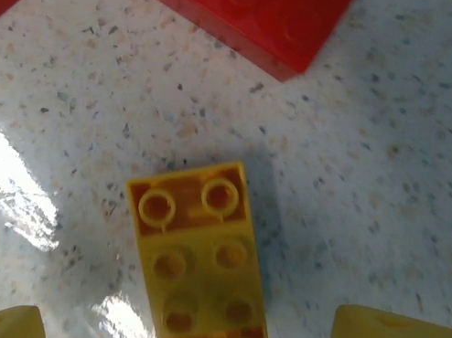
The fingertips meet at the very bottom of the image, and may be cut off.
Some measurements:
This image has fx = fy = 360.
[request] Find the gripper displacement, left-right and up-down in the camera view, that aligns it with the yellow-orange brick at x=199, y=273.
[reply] 3 mm right, 9 mm up
